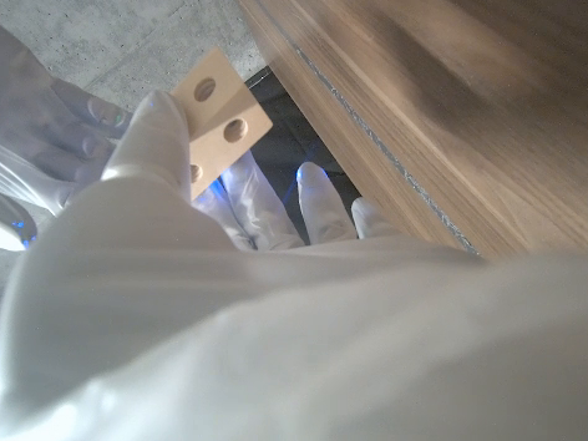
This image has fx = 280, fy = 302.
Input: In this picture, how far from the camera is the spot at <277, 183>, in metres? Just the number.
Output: 0.683
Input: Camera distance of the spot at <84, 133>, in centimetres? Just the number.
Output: 19.0
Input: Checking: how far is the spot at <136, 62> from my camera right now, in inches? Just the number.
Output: 27.0
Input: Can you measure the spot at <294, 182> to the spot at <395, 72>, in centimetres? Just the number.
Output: 45.2
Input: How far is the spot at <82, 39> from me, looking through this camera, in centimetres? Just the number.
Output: 60.2
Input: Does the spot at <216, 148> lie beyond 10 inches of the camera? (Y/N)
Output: N.
